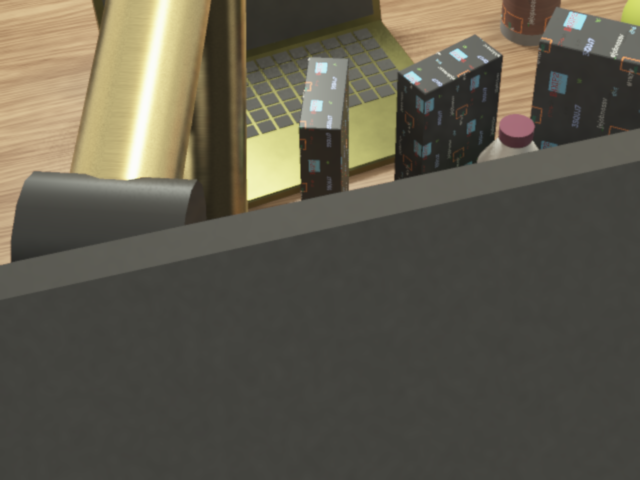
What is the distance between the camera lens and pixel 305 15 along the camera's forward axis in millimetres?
1523

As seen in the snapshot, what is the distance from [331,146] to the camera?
1.205m

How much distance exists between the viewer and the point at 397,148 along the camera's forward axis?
1.305 meters

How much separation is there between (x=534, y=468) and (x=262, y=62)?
79.5 cm

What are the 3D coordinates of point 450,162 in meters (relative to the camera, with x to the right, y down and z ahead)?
(0.120, -0.071, 1.307)

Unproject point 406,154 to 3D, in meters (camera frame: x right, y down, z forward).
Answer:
(0.079, -0.078, 1.296)

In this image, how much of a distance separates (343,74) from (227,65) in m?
0.220

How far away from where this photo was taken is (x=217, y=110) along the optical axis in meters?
1.052

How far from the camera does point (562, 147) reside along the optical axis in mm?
652

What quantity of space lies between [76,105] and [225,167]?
0.459 metres

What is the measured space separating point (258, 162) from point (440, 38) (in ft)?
0.930

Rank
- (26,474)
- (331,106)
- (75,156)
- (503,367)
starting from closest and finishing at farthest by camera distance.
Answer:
(26,474) < (503,367) < (75,156) < (331,106)

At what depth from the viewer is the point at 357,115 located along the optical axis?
1452 millimetres

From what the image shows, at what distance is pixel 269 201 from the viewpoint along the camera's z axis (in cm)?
138.0

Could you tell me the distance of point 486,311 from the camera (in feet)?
2.270

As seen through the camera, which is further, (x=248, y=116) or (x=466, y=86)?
(x=248, y=116)

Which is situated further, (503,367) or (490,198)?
(503,367)
